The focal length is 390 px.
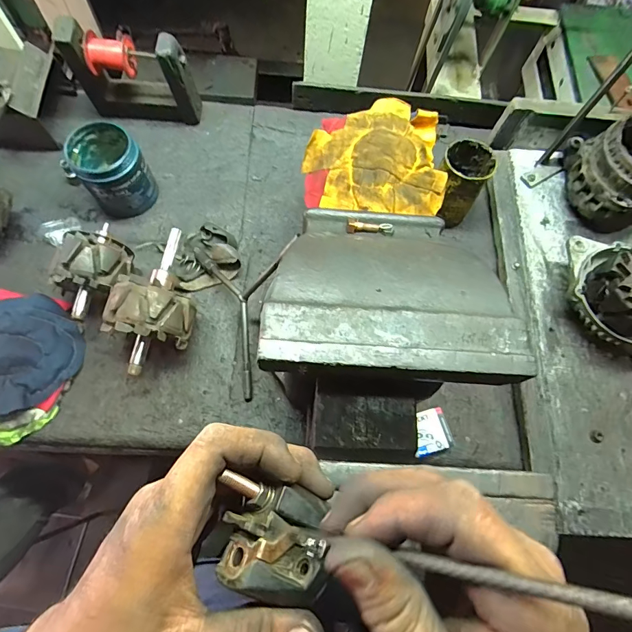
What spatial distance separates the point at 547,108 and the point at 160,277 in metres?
0.614

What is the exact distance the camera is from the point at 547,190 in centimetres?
63.4

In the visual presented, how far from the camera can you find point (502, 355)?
0.274 meters

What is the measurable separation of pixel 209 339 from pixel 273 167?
320mm

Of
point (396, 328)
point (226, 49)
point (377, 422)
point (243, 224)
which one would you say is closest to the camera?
point (396, 328)

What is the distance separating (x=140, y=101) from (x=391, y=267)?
56.5 cm

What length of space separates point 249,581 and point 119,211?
0.559 meters

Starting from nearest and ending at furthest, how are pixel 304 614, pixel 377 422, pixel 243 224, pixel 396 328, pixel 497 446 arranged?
1. pixel 304 614
2. pixel 396 328
3. pixel 377 422
4. pixel 497 446
5. pixel 243 224

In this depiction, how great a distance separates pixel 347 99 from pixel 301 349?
56.6 cm

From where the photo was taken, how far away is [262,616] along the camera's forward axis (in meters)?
0.173

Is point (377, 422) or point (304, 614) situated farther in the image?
point (377, 422)

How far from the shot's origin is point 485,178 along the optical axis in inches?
21.48

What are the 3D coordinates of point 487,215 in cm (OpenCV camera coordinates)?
(29.1, -17.1, 65.5)

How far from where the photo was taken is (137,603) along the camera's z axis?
0.153 meters

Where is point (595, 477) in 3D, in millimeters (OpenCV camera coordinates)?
(358, 206, 494)

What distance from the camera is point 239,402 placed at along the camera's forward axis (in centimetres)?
52.0

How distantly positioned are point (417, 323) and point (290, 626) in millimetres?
192

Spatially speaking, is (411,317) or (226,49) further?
(226,49)

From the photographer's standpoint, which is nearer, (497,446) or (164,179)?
(497,446)

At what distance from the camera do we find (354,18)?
2.153 ft

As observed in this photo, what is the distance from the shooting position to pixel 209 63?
91.8 cm

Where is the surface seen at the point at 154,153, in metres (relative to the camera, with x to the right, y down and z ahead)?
(-0.274, -0.275, 0.653)

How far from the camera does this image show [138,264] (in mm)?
575
